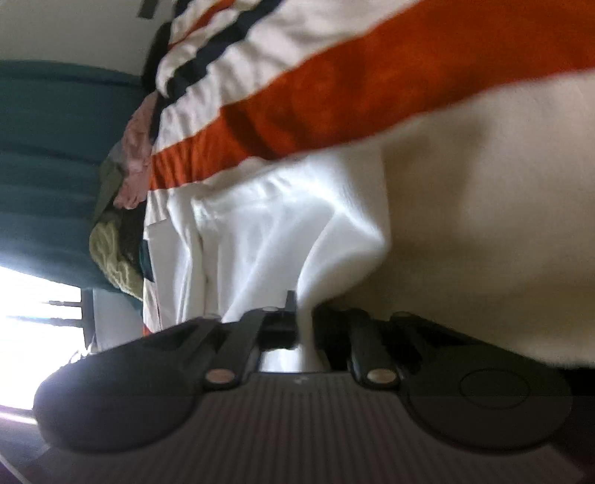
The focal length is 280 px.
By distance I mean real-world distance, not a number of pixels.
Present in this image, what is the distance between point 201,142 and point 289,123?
0.21 m

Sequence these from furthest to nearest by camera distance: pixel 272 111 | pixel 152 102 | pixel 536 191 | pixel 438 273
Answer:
pixel 152 102, pixel 272 111, pixel 438 273, pixel 536 191

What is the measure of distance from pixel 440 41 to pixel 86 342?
2133mm

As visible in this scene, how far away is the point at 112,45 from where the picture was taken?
3.295ft

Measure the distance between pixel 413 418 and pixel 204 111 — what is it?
438mm

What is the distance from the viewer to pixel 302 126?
0.20 m

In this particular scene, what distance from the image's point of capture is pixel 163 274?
41.0 cm

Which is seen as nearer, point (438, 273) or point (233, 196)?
point (438, 273)

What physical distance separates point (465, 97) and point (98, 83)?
6.500 feet

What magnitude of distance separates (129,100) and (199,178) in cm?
160.6

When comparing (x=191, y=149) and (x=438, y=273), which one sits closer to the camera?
(x=438, y=273)

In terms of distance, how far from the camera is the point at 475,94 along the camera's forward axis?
9.7 cm

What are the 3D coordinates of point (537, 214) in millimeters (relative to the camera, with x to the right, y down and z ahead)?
(88, -7, 77)

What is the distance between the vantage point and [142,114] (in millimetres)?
1072

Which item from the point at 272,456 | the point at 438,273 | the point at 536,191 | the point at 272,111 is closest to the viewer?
the point at 272,456

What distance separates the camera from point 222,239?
0.841ft

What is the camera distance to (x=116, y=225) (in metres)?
1.18

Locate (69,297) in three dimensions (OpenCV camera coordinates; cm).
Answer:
(-156.0, 42.0, 131.1)

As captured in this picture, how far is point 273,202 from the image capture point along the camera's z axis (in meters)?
0.20

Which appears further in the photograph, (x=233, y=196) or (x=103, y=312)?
(x=103, y=312)

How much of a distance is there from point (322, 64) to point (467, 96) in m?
0.12

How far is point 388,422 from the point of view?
0.04m

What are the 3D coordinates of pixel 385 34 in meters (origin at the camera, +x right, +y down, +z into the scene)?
(0.051, -0.126, 0.137)
